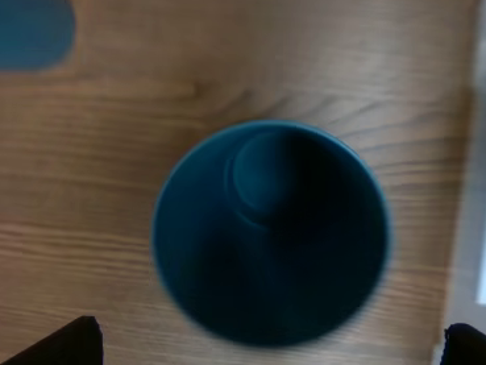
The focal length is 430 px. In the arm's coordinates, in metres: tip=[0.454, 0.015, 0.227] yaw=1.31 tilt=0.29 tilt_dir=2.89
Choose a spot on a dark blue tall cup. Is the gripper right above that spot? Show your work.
Dark blue tall cup: at (270, 220)
Where the gripper would land: (276, 187)
Offset right in the picture ≈ -0.004 m
Offset up in the picture ≈ -0.024 m
Picture right, in the arm's axes = (cos(yaw), sin(yaw)) = (cos(1.31), sin(1.31)) = (0.258, 0.966)
Picture up, in the arm's axes = (-sin(yaw), cos(yaw)) = (-0.966, 0.258)
Move = offset right × picture right + offset up × picture up = -0.004 × (0.258, 0.966) + (-0.024) × (-0.966, 0.258) = (0.022, -0.010) m
New position = tip + move = (0.454, 0.015) + (0.022, -0.010) = (0.476, 0.005) m
Length of the move = √(0.022² + (-0.010)²) = 0.024 m
Lined up (within 0.02 m)? 0.024 ≥ 0.02, so no
